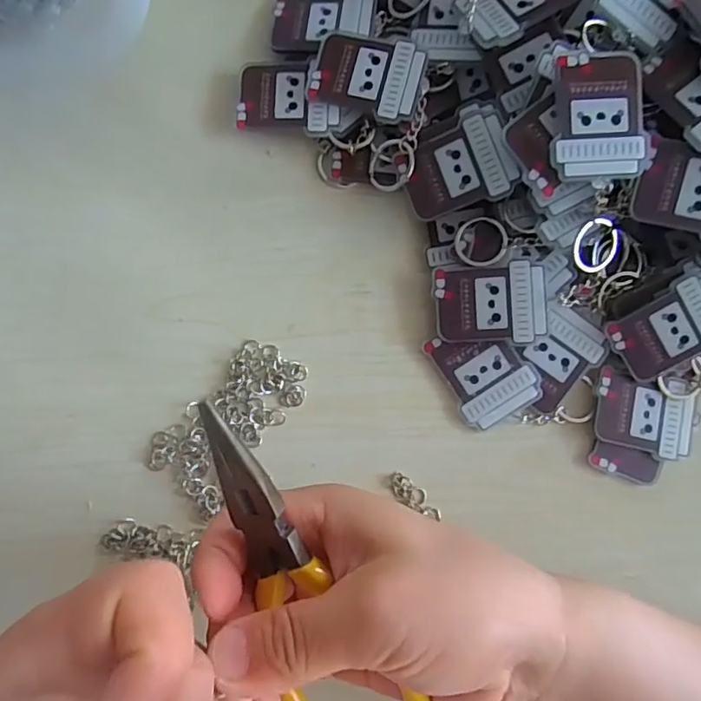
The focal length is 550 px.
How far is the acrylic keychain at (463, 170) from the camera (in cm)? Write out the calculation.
Edges: (408, 195), (513, 158)
Actual size ≈ 5.2 cm
Size in pixels = √((513 - 408)² + (195 - 158)²) = 111 px
Depth = focal length × actual size / size in pixels = 550 × 5.2 / 111 = 25.8 cm
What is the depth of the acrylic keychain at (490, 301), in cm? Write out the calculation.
Edges: (433, 300), (547, 301)
Actual size ≈ 5.4 cm
Size in pixels = √((547 - 433)² + (301 - 300)²) = 114 px
Depth = focal length × actual size / size in pixels = 550 × 5.4 / 114 = 26.1 cm
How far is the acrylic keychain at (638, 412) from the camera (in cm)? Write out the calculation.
Edges: (596, 395), (694, 425)
Actual size ≈ 5.1 cm
Size in pixels = √((694 - 596)² + (425 - 395)²) = 102 px
Depth = focal length × actual size / size in pixels = 550 × 5.1 / 102 = 27.5 cm
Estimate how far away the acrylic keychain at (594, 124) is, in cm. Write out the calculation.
Edges: (599, 52), (599, 179)
Actual size ≈ 5.5 cm
Size in pixels = 179 - 52 = 127 px
Depth = focal length × actual size / size in pixels = 550 × 5.5 / 127 = 23.8 cm
